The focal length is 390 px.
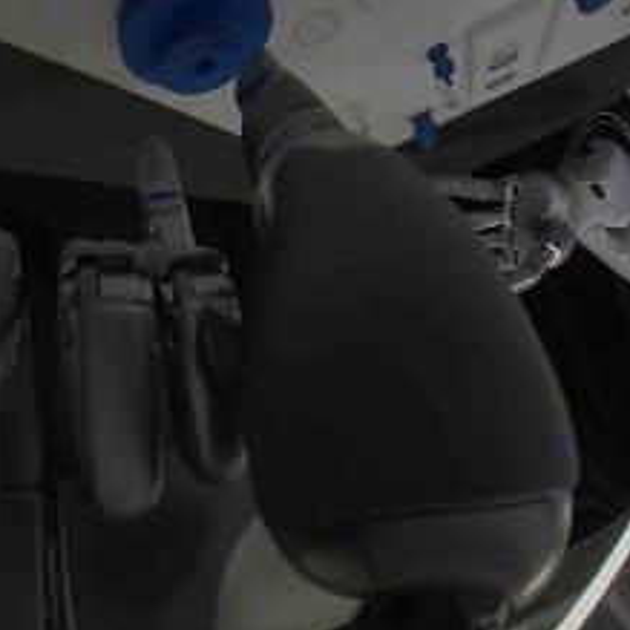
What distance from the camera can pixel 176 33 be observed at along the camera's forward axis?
0.108 m

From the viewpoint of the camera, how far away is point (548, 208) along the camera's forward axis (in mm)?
385

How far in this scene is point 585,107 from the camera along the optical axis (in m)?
0.521

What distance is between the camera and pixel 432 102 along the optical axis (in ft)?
0.987

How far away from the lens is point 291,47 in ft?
0.552

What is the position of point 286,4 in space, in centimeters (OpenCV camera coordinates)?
(-1.0, -10.3, 13.8)

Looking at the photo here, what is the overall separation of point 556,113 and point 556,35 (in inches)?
13.60

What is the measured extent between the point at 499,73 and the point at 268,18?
8.71 inches

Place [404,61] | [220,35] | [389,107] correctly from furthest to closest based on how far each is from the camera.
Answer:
[389,107], [404,61], [220,35]

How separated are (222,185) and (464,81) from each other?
0.229 meters

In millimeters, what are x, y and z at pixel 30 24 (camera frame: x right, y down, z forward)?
(-101, -79, 94)

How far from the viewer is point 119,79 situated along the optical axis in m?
0.145

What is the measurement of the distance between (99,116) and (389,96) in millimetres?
203

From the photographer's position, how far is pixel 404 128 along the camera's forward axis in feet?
1.126

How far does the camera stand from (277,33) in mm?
154

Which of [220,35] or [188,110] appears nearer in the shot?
[220,35]

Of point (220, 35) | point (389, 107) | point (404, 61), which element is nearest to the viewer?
point (220, 35)

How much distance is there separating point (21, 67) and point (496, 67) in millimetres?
305

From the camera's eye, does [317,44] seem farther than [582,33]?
No

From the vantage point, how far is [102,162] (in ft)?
0.726

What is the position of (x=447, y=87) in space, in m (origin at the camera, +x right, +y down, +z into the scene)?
(0.108, -0.136, 0.269)

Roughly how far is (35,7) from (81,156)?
0.128 meters

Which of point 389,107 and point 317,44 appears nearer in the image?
point 317,44
